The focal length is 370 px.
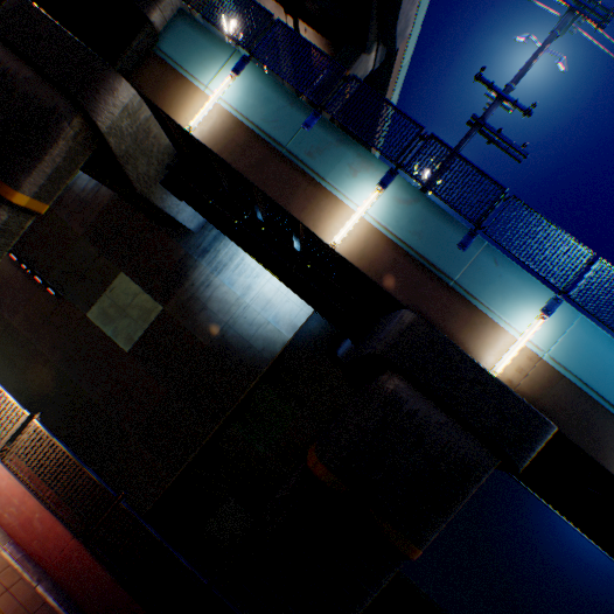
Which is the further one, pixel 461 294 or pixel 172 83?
pixel 172 83

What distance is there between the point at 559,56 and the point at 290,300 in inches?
514

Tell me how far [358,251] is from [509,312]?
400cm

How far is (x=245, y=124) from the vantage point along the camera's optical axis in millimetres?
10083

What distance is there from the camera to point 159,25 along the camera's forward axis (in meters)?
10.1

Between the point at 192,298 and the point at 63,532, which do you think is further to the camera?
the point at 192,298

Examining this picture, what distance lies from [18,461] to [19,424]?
2.54 ft

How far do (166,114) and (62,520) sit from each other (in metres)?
10.3

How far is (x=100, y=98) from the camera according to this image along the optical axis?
957 centimetres

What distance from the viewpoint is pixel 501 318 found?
9.54 meters

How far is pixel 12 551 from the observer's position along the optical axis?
24.0 ft

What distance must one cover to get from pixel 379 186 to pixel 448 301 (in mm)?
3443

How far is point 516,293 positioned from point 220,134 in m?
8.75

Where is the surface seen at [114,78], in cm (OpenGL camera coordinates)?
(-503, 597, -956)

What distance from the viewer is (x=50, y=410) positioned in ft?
62.4

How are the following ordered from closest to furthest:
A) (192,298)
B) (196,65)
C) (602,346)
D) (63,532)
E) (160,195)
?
(63,532) → (602,346) → (196,65) → (160,195) → (192,298)

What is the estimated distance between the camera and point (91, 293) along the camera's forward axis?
19175 mm

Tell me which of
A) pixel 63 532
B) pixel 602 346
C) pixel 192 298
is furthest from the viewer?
pixel 192 298

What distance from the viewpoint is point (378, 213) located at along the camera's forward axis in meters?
9.78

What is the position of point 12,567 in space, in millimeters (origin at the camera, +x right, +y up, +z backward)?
(-5845, -5162, -7093)

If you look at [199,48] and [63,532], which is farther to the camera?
[199,48]

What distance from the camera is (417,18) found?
25.4 meters

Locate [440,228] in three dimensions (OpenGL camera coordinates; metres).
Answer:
(3.38, 2.01, -9.69)
